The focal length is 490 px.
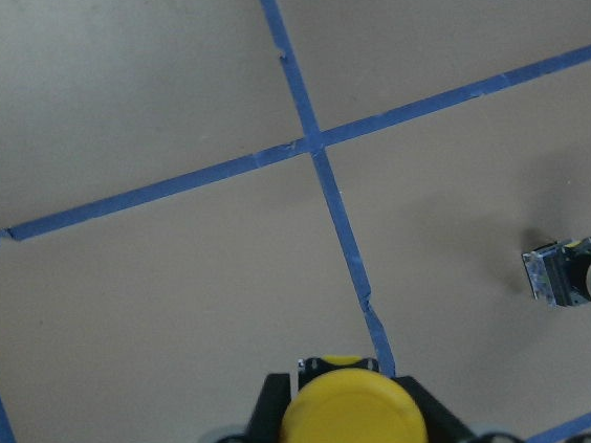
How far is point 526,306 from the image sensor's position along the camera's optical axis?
323 millimetres

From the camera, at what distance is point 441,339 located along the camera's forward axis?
319 millimetres

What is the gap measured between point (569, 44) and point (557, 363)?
21.7 cm

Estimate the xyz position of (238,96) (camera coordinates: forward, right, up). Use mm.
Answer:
(313, -36, 80)

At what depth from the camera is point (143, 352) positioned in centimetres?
30.8

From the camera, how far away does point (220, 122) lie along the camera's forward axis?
0.312 meters

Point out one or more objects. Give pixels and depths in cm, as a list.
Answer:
- yellow button [354,433]: 13.3 cm

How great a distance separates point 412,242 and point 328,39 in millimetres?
143

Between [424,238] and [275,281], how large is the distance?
10.2 cm

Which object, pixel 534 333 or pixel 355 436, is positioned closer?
pixel 355 436

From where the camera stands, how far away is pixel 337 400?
13.8 centimetres

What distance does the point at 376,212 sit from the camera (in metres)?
0.318

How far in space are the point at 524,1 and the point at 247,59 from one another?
7.50 inches

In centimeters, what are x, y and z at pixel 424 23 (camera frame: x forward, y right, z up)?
(32.2, 8.5, 13.1)

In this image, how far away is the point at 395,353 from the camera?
1.041 feet

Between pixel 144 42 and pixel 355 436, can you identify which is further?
pixel 144 42

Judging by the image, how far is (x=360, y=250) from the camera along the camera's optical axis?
317mm
